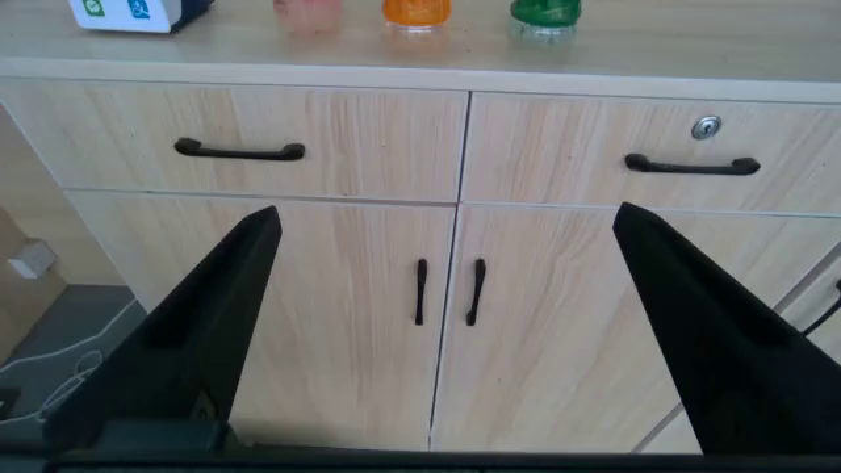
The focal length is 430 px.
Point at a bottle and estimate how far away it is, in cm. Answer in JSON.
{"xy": [544, 19], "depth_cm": 40.1}
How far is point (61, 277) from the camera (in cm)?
133.4
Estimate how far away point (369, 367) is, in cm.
78.6
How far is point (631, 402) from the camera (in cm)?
89.5
